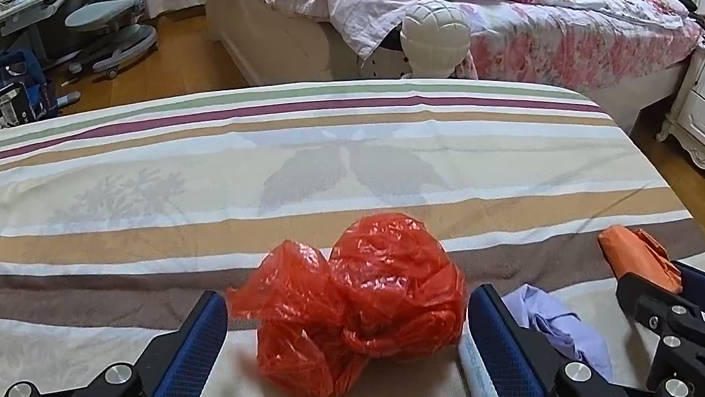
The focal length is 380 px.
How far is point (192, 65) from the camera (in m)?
1.749
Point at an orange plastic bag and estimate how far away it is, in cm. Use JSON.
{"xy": [630, 249], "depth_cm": 15.1}
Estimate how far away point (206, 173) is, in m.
0.205
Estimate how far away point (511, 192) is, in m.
0.196
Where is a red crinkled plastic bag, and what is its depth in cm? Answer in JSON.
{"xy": [388, 294], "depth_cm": 11.0}
